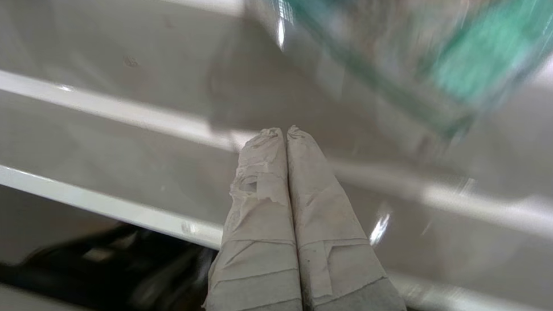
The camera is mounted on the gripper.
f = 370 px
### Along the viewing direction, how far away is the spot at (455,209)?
7 inches

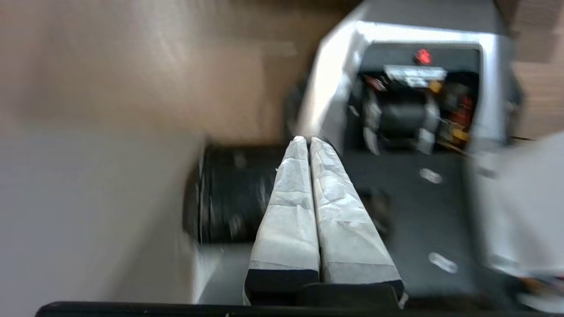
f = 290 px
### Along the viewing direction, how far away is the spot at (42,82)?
33 inches

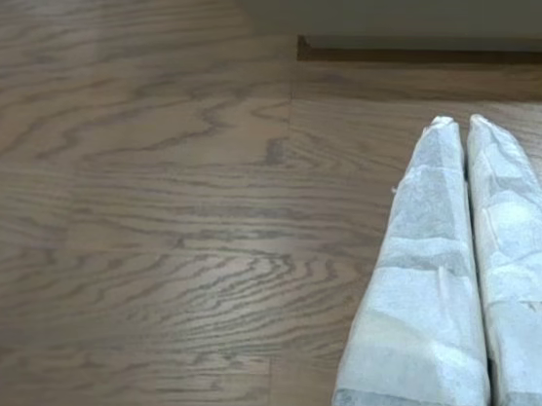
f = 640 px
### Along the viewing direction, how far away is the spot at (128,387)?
36 inches

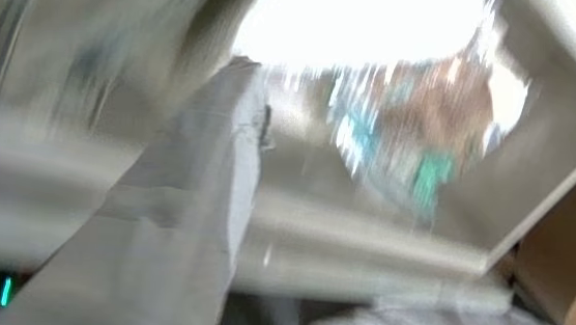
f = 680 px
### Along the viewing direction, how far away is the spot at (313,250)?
22 inches

